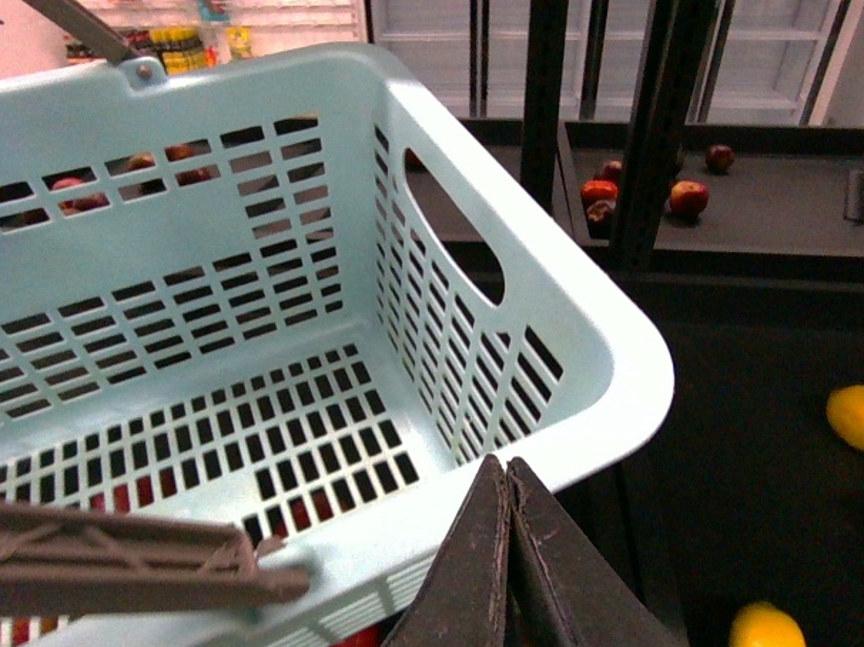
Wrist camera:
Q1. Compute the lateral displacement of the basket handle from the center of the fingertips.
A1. Left 6.9 inches.

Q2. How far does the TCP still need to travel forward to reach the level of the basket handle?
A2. Around 9.0 inches.

